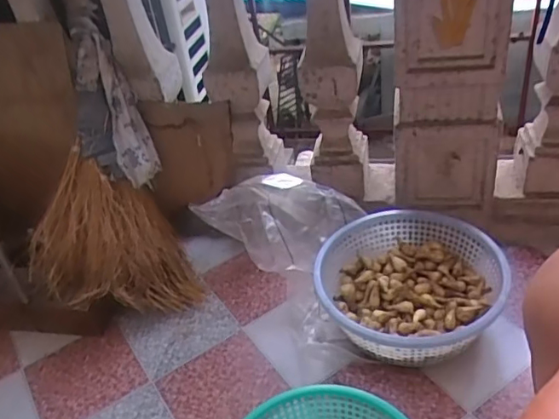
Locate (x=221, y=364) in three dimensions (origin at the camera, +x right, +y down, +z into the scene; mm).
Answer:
(-103, 277, 973)

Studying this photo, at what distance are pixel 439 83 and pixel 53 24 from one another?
0.728 meters

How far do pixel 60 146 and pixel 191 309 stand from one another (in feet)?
1.462

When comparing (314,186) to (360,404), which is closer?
(360,404)

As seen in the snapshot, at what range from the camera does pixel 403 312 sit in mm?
955

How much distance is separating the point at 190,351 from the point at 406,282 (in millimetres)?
423

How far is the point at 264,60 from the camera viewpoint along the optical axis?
110.2cm

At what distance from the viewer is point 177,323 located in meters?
1.053

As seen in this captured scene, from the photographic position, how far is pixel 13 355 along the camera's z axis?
105.4 centimetres

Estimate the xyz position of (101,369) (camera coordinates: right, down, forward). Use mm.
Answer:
(-325, 292, 994)

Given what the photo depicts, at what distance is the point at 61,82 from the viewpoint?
108.4cm

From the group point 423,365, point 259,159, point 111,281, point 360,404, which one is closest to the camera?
point 360,404

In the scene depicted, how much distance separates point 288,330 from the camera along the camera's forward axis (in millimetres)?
987

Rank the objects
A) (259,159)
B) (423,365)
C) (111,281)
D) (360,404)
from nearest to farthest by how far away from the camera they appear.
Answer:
(360,404) → (423,365) → (111,281) → (259,159)

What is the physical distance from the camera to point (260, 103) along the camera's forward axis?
3.722ft

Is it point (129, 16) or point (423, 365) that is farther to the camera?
point (129, 16)

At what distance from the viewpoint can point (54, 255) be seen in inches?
39.58

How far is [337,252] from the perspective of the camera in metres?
1.041

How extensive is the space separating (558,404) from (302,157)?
1.222 metres

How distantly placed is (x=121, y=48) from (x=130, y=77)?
0.060 m

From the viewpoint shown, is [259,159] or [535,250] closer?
[535,250]

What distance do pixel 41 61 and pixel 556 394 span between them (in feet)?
3.534

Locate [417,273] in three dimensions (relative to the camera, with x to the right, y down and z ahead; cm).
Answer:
(25.8, 12.1, 102.1)
